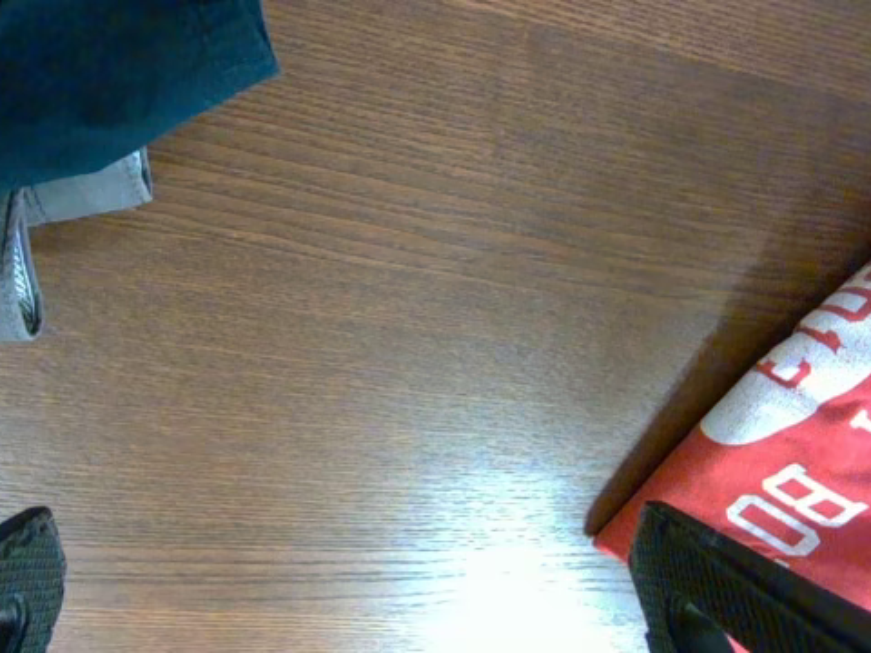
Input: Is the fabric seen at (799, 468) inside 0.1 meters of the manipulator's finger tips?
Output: no
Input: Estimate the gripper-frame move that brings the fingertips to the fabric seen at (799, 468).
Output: 0.208 meters to the right, 0.105 meters down, 0.143 meters forward
